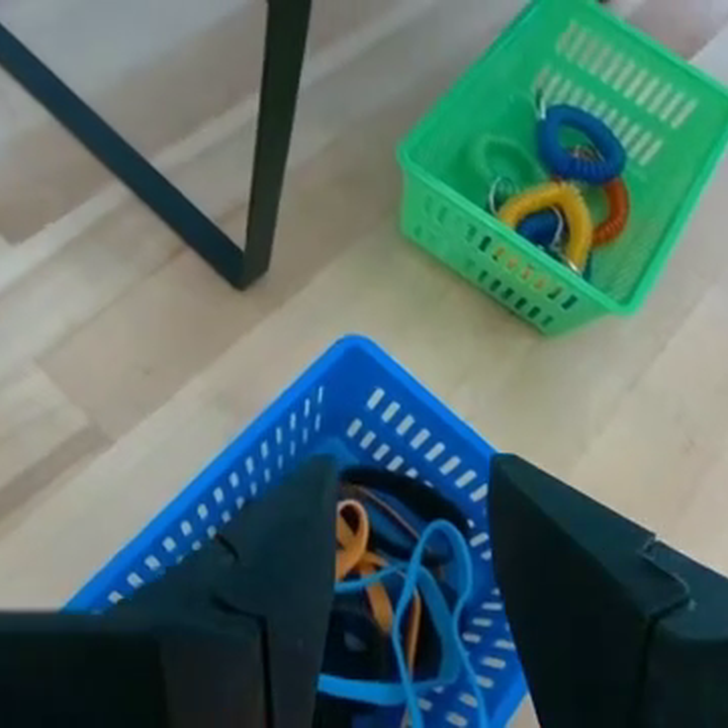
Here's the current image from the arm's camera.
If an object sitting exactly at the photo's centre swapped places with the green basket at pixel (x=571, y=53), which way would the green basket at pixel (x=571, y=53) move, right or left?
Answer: left
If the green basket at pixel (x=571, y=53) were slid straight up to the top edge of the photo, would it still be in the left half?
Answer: no
